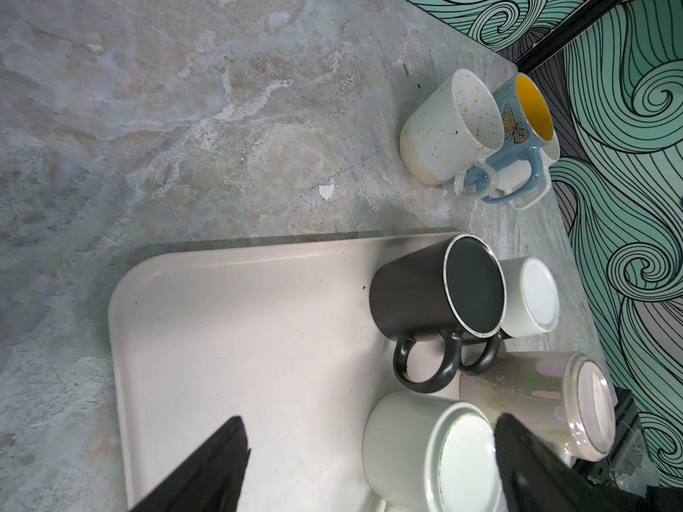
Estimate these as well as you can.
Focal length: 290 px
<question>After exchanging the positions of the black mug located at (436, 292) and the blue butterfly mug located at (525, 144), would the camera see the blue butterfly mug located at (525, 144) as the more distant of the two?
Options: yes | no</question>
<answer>no</answer>
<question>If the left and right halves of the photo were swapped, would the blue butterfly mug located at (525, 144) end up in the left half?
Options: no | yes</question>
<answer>yes</answer>
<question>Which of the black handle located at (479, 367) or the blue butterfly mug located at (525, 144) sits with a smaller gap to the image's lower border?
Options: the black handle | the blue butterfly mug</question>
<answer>the black handle</answer>
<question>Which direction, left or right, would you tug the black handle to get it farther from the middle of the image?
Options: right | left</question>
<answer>right</answer>
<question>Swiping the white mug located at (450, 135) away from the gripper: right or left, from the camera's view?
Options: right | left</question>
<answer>right</answer>
